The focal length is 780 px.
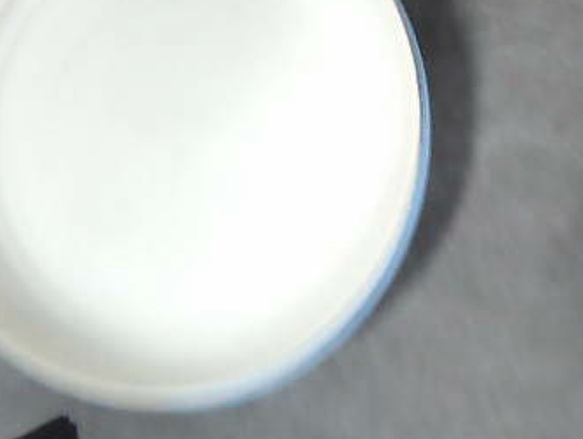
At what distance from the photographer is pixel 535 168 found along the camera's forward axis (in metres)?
0.274

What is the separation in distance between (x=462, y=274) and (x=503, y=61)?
79 millimetres

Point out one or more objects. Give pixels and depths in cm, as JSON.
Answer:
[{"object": "white plate", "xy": [159, 114], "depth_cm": 32.4}, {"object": "blue plate", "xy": [408, 148], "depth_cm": 26.8}]

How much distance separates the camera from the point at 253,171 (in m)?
0.306

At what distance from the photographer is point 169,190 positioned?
12.60 inches

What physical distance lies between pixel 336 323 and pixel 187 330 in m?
0.069

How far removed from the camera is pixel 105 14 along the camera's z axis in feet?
1.096

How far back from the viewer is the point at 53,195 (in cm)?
33.8

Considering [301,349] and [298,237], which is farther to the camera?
[298,237]

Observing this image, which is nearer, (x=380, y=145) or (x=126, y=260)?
(x=380, y=145)

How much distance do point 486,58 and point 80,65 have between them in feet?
0.546

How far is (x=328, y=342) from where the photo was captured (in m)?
0.271

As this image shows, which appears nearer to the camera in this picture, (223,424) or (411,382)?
(411,382)

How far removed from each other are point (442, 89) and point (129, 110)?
0.127 m

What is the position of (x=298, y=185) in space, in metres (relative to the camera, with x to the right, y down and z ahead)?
(0.003, -0.013, 0.298)

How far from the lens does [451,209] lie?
0.285 metres

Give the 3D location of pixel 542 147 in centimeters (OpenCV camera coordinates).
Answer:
(8.9, -2.6, 27.4)

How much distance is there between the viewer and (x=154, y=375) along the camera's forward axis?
30.4 centimetres
